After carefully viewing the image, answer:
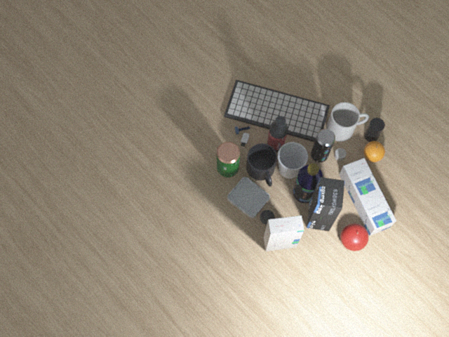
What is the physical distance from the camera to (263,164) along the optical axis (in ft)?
6.354

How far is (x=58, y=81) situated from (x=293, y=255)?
0.899 m

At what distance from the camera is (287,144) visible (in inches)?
73.16

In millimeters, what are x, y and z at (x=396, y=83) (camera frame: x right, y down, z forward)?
(537, -264, 2042)

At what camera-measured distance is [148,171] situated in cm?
193.0

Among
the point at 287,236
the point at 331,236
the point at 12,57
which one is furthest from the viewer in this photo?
the point at 12,57

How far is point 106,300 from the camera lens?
179.3 cm

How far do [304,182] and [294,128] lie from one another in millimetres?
255

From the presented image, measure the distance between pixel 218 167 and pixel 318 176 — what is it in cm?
29.9

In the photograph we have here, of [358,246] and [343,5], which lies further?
[343,5]

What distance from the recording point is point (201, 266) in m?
1.829

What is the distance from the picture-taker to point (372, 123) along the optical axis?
190.3 cm

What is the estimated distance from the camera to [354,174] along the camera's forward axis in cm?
185.5

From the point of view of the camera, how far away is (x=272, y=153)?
1898 millimetres

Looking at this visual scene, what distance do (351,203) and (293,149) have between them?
0.233 metres

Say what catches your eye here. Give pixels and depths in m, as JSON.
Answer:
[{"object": "cup", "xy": [292, 159], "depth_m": 1.936}, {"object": "bottle", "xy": [306, 182], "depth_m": 1.765}]

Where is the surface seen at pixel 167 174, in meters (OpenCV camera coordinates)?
(-0.169, 0.018, 1.927)

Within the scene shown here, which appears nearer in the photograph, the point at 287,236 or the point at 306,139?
the point at 287,236
